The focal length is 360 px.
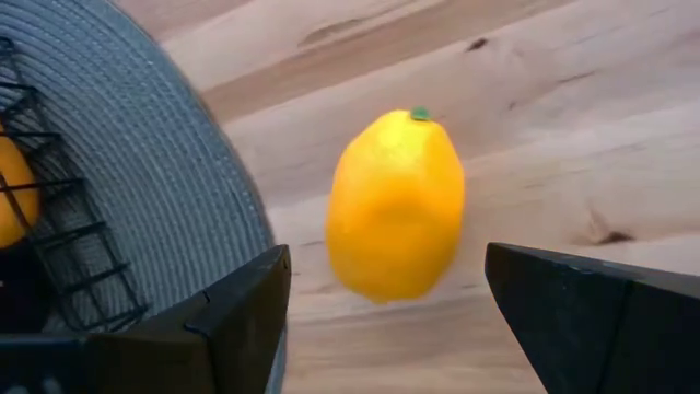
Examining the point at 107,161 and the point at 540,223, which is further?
the point at 107,161

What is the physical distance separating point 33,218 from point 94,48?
94 millimetres

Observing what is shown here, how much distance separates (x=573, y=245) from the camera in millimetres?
145

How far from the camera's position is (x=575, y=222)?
143mm

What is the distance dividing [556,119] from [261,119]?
12.4cm

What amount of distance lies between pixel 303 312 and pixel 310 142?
0.086 metres

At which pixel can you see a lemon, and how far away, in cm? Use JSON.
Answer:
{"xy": [396, 203], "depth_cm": 10.6}

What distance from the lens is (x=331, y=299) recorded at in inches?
6.92

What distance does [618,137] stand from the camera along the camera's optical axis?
132 mm

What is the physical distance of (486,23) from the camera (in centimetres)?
13.7

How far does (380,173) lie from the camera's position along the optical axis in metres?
0.108

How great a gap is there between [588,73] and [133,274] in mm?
241

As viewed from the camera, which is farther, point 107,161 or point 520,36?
point 107,161

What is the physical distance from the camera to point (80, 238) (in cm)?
20.0

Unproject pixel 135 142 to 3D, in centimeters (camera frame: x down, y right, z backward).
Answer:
(-2.8, -11.3, -17.9)

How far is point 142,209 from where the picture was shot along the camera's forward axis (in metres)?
0.188

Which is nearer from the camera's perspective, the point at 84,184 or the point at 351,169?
the point at 351,169

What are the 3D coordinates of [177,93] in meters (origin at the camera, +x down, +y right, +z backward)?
(-0.050, -0.086, -0.168)
